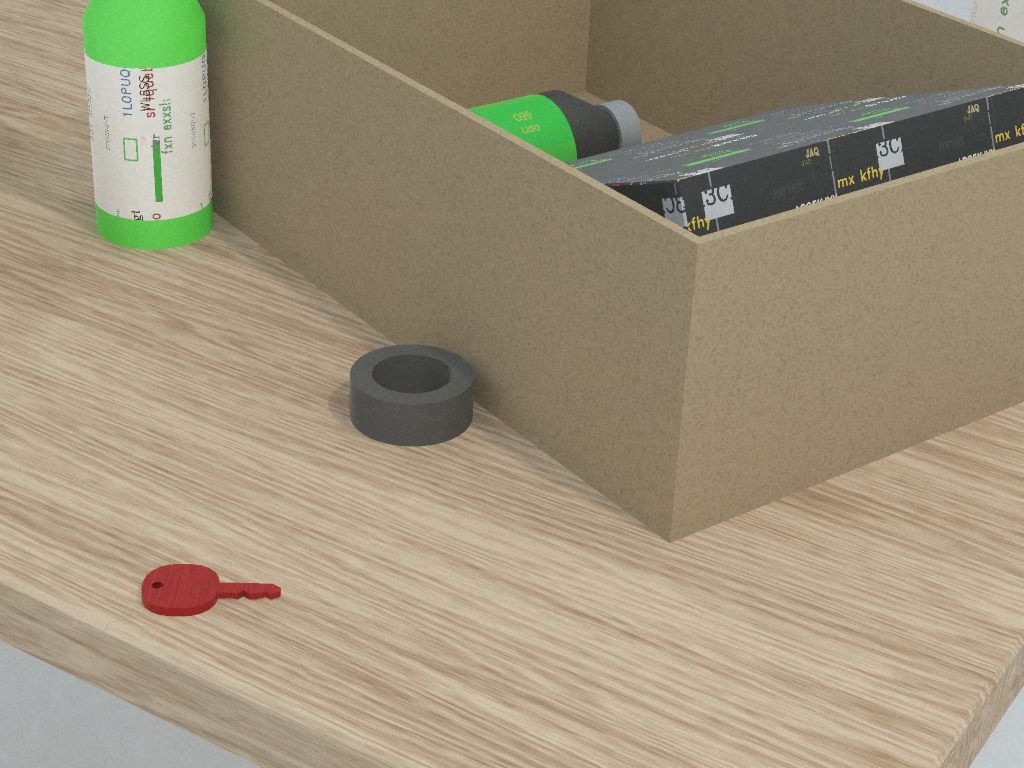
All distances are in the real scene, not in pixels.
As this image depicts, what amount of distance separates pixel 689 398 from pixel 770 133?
180 mm

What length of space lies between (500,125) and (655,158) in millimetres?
132

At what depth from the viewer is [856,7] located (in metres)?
0.909

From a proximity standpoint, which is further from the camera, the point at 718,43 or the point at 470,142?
the point at 718,43

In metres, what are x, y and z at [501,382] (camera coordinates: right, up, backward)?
(-0.004, 0.001, -0.767)

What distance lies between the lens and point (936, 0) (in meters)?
3.301

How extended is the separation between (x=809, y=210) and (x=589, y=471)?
13.4cm

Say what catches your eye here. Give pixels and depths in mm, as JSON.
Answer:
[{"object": "key", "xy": [194, 590], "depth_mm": 659}]

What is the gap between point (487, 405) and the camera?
30.71 inches

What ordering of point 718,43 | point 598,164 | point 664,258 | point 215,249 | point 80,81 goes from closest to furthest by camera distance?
point 664,258, point 598,164, point 215,249, point 718,43, point 80,81

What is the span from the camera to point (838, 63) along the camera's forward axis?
3.044 feet

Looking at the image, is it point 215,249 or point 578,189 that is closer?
point 578,189

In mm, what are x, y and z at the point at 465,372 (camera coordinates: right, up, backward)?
(-19, 5, -769)

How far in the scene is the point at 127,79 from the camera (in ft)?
2.819

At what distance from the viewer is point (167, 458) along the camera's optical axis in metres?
0.740

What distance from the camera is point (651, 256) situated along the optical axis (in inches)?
26.22

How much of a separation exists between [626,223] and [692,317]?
0.139 feet

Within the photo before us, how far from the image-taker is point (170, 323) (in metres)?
0.836
